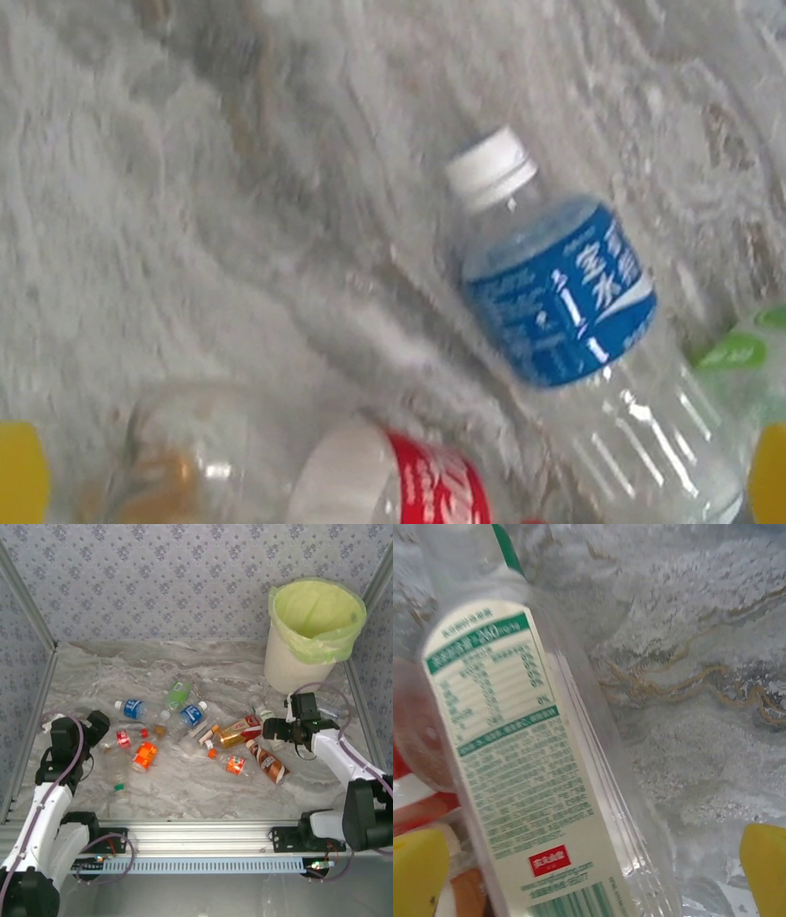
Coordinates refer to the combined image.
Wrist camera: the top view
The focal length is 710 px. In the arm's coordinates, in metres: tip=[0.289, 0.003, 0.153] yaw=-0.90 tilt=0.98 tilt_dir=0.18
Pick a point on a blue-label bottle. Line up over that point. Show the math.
Blue-label bottle: at (560, 294)
Where the gripper would land: (115, 469)
Error right in the image ≈ 0.125 m
Error up in the image ≈ 0.056 m
Image right, in the arm's axes = (cos(yaw), sin(yaw)) = (cos(-0.90), sin(-0.90)) = (0.622, -0.783)
Image up, in the arm's axes = (-sin(yaw), cos(yaw)) = (0.783, 0.622)
Move = error right × image right + error up × image up = 0.125 × (0.622, -0.783) + 0.056 × (0.783, 0.622) = (0.122, -0.063) m
Target = tip + move = (0.289, 0.003) + (0.122, -0.063) = (0.411, -0.060) m
Distance to move = √(0.122² + (-0.063)²) = 0.137 m
Lined up to begin with (within 0.02 m)? 0.137 ≥ 0.02, so no
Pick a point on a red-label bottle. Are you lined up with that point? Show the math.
Red-label bottle: at (378, 521)
Where the gripper would land: (115, 469)
Error right in the image ≈ 0.050 m
Error up in the image ≈ -0.012 m
Image right, in the arm's axes = (cos(yaw), sin(yaw)) = (cos(-0.90), sin(-0.90)) = (0.622, -0.783)
Image up, in the arm's axes = (-sin(yaw), cos(yaw)) = (0.783, 0.622)
Move = error right × image right + error up × image up = 0.050 × (0.622, -0.783) + (-0.012) × (0.783, 0.622) = (0.022, -0.047) m
Target = tip + move = (0.289, 0.003) + (0.022, -0.047) = (0.311, -0.044) m
Distance to move = √(0.022² + (-0.047)²) = 0.052 m
Lined up (within 0.02 m)? 0.052 ≥ 0.02, so no
